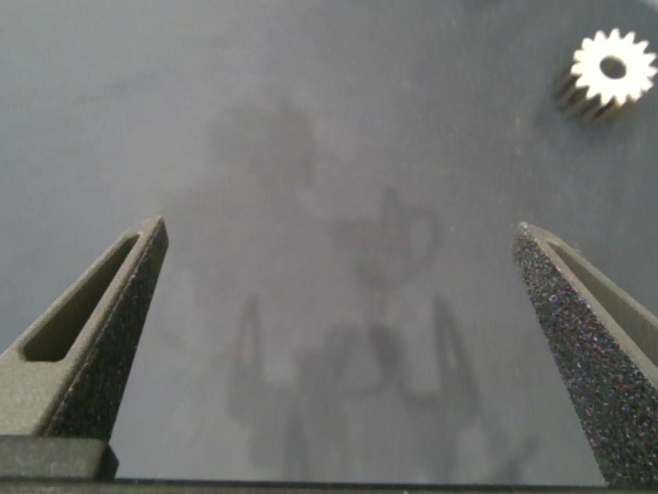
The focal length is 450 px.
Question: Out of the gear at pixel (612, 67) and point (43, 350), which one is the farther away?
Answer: gear at pixel (612, 67)

